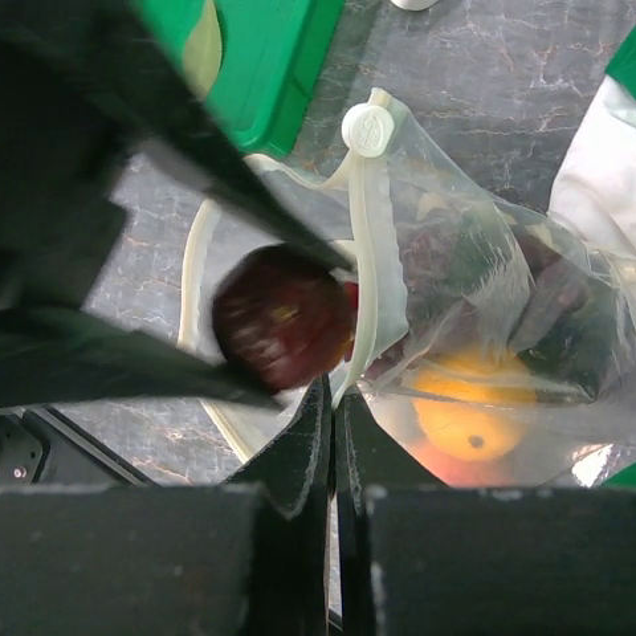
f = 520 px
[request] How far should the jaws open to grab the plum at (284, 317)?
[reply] The plum at (284, 317) is approximately 50 millimetres in width.
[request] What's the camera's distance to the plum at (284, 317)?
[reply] The camera sees the plum at (284, 317) at a depth of 172 millimetres.
